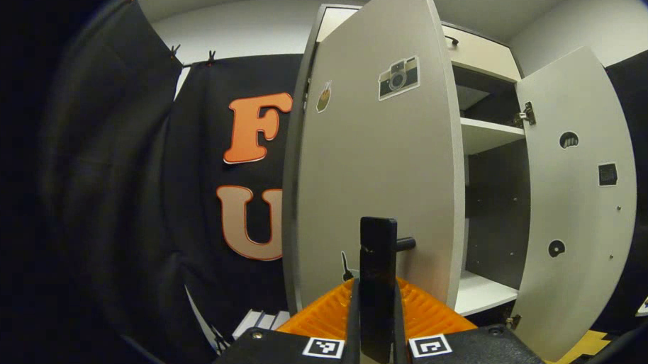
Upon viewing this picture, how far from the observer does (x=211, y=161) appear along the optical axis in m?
0.82

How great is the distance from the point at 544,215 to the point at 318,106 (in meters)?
0.50

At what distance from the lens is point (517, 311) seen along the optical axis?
1.002 feet

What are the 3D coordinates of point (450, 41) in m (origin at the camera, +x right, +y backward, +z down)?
(0.282, -0.379, -0.384)

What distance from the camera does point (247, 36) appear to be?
1.39 m

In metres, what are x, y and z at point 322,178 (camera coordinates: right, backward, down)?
(-0.002, -0.282, -0.004)

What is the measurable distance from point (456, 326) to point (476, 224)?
0.67 m

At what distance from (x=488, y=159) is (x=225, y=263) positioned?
1.05m

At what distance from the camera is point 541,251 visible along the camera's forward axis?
11.43 inches

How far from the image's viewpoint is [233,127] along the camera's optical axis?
0.83m

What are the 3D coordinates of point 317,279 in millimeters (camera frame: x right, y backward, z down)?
(-14, -281, 148)

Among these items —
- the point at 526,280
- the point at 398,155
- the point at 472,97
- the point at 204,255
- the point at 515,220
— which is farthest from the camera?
the point at 204,255

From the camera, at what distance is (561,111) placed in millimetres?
233

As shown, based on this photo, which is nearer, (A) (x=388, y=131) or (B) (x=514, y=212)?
(A) (x=388, y=131)

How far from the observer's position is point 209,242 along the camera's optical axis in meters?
0.82

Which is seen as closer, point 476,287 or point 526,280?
point 526,280

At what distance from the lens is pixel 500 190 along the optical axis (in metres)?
0.47

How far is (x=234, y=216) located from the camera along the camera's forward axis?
2.669 ft

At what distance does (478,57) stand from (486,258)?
25.43 inches

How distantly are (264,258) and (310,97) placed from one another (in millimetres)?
710

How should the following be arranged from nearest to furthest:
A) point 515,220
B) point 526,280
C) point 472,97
1. point 526,280
2. point 515,220
3. point 472,97

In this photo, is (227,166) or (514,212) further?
(227,166)

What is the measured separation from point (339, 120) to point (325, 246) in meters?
0.17
